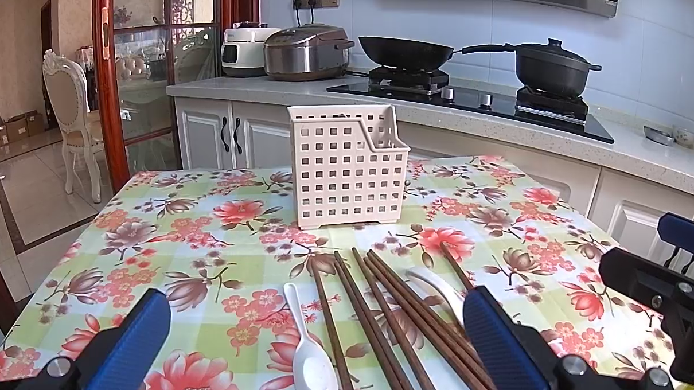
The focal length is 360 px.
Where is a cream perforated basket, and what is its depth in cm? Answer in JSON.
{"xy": [348, 150], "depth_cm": 42.5}
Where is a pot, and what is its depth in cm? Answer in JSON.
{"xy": [552, 70], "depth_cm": 73.5}
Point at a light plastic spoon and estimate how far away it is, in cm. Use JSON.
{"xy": [313, 373], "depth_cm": 23.9}
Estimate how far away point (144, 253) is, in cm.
40.6
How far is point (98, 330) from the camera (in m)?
0.281
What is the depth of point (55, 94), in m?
1.930
